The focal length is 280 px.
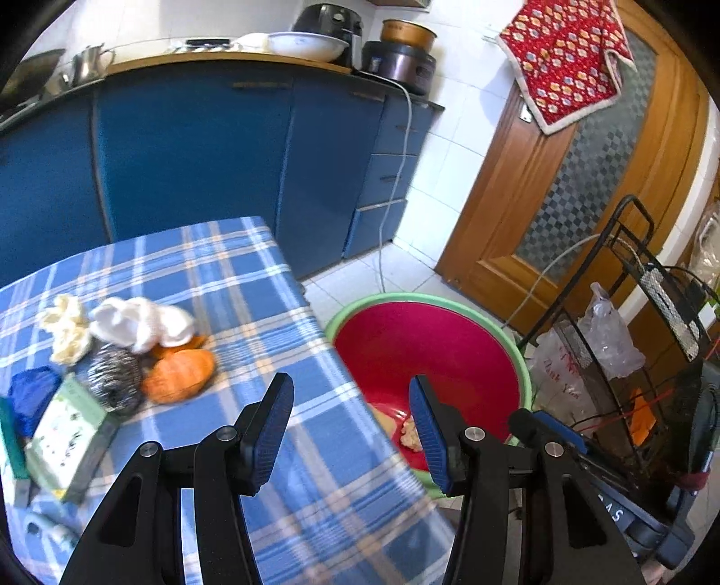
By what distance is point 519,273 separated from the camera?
3.488ft

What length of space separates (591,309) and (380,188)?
91.8cm

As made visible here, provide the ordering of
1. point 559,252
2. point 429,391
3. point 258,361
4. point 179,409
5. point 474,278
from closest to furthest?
point 429,391, point 179,409, point 258,361, point 559,252, point 474,278

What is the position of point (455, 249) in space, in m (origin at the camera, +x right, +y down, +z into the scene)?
(0.474, -0.271, 1.206)

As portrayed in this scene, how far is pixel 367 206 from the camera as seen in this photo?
1105 mm

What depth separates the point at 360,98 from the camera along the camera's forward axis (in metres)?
0.67

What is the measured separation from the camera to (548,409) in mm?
494

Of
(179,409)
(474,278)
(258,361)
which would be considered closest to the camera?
(179,409)

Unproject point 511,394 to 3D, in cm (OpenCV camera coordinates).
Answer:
(19.1, 10.5, 28.5)

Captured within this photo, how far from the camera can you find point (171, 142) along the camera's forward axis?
0.39 m

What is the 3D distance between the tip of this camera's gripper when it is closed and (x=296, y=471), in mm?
87

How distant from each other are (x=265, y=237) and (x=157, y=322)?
0.639 feet

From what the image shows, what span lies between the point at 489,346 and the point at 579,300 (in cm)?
93.6

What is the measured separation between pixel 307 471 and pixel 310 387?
0.217 feet

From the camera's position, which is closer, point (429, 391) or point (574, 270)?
point (429, 391)

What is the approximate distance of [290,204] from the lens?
77.8 centimetres

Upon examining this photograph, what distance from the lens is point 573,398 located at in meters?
0.44

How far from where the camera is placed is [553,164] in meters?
0.75

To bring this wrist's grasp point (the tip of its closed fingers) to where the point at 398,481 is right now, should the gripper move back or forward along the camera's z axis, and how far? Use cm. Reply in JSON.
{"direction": "forward", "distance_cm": 3.5}

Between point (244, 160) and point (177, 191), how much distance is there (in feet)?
0.59

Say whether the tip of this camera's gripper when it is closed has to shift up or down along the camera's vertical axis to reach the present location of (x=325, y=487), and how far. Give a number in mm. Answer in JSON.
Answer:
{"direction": "down", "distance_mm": 83}

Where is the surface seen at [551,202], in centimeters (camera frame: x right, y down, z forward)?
(79.0, -41.8, 84.1)

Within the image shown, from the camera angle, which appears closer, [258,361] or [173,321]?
[173,321]

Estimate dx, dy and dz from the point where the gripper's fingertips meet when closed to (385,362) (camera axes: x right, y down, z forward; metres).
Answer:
(0.051, 0.052, 0.298)

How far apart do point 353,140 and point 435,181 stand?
558mm

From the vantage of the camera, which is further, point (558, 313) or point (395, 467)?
point (558, 313)

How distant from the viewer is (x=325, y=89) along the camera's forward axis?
562 millimetres
